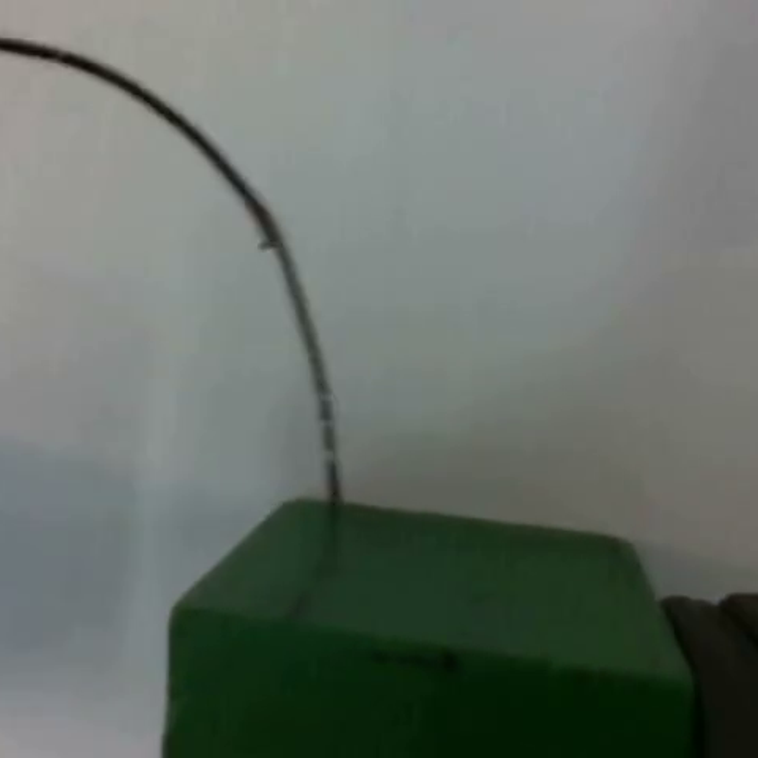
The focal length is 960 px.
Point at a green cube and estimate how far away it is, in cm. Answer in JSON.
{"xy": [375, 632], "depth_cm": 10.0}
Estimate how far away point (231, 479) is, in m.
0.155
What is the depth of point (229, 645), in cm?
10.3
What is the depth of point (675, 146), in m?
0.138
